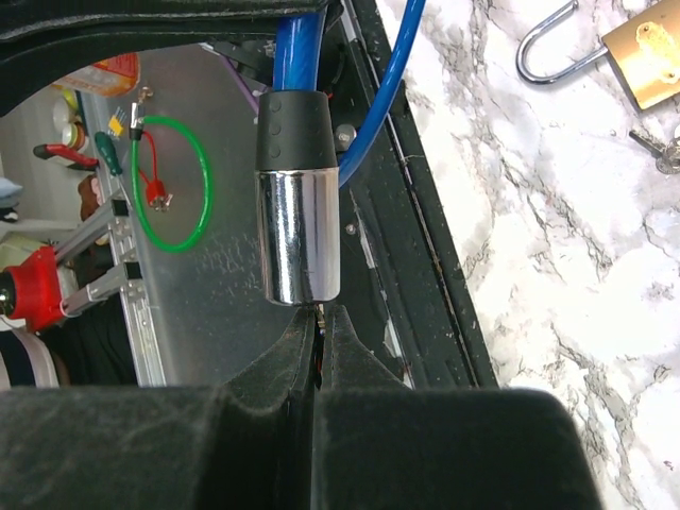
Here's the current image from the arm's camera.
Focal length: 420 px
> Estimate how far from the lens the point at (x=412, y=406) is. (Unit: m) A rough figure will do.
Depth: 0.03 metres.
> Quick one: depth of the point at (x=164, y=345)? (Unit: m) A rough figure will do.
Its depth is about 0.68 metres.
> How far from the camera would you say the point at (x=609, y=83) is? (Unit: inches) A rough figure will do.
13 inches, roughly.
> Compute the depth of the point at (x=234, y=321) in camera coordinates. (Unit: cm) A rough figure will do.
Roughly 58 centimetres.
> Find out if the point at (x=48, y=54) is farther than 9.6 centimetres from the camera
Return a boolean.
true
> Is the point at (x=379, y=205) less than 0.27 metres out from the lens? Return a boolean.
false
